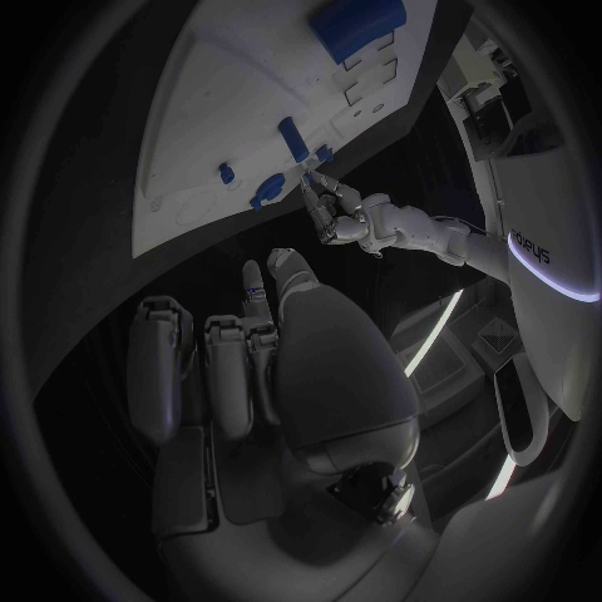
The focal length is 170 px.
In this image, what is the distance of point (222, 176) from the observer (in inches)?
5.38

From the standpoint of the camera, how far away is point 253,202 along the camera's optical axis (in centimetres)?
30.0

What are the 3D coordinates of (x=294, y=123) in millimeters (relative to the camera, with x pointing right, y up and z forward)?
(-3, 142, 134)

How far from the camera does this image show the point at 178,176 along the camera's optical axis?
0.104 meters

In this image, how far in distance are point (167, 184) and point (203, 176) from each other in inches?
1.50

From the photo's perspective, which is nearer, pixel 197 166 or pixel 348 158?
pixel 197 166

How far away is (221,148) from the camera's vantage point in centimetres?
11.3

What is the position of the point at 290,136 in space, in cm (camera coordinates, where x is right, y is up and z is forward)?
(-0.6, 12.8, 13.4)

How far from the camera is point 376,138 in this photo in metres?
0.375

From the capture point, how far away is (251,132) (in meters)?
0.119

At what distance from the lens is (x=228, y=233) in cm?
39.6

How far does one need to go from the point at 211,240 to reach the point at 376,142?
1.773 ft

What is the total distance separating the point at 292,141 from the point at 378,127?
337 millimetres

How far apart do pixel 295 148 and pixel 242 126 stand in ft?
0.177

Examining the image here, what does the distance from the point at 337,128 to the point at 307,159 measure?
0.261 ft

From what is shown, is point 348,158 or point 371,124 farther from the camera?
point 348,158

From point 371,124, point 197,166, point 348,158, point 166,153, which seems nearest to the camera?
point 166,153

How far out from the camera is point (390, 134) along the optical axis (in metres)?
0.396

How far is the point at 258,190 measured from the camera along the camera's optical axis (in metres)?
0.275

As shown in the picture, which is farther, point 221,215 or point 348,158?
point 348,158

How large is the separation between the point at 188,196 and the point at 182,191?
0.015m

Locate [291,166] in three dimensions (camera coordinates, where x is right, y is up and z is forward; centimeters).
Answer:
(-0.9, 19.6, 27.0)

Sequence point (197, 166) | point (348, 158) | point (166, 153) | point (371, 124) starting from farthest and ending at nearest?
point (348, 158)
point (371, 124)
point (197, 166)
point (166, 153)
